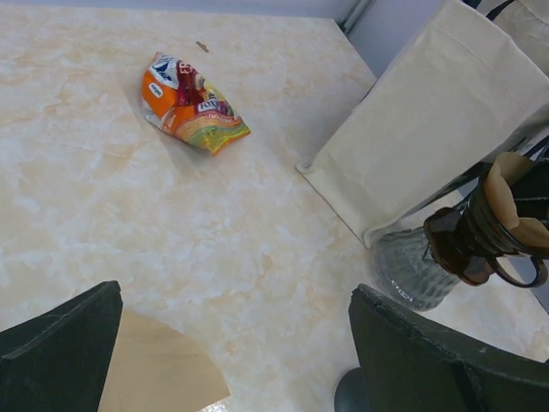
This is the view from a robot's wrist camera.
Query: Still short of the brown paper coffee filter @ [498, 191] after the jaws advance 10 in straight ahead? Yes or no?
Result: no
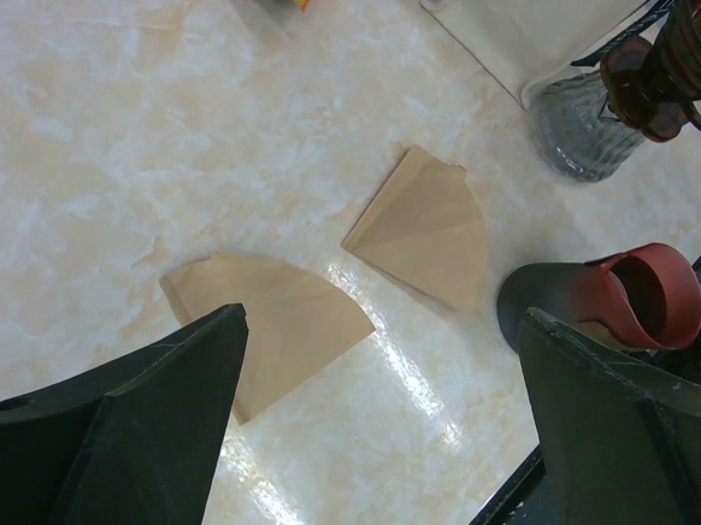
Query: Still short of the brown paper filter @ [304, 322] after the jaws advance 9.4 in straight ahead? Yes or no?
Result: no
